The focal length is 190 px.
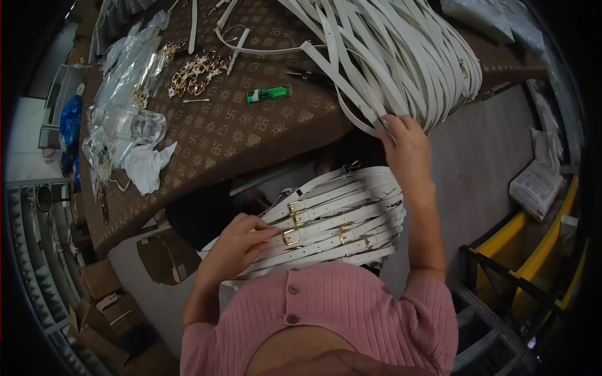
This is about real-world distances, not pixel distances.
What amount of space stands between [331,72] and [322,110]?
0.219 ft

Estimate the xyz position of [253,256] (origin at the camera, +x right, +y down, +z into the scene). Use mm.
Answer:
(-74, 107, 285)

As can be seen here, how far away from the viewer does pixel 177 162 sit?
33.3 cm

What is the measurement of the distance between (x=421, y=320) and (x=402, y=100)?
1.032 feet

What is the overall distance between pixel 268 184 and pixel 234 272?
0.789 m

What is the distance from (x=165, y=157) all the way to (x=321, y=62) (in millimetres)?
359

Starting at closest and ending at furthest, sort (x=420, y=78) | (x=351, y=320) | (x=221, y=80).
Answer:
(x=351, y=320)
(x=420, y=78)
(x=221, y=80)

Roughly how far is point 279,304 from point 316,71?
0.362 metres

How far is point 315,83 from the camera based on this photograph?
0.287 meters

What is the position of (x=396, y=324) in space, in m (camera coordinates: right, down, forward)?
(0.109, 0.154, 0.157)

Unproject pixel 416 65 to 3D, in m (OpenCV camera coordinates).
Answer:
(0.186, -0.197, 0.218)

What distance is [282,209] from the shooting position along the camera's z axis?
359 mm

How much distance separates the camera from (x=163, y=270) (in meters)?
0.743

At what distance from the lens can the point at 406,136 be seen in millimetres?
224

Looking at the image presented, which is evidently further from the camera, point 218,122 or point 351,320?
point 218,122

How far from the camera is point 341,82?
0.254 m

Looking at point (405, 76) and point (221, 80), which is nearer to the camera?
point (405, 76)

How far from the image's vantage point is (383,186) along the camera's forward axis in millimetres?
391

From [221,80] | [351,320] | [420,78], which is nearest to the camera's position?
[351,320]

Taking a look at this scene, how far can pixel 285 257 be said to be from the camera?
30.9cm

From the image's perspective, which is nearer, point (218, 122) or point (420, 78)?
point (420, 78)

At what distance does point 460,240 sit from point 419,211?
1130 mm

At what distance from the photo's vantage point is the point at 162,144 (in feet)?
1.123
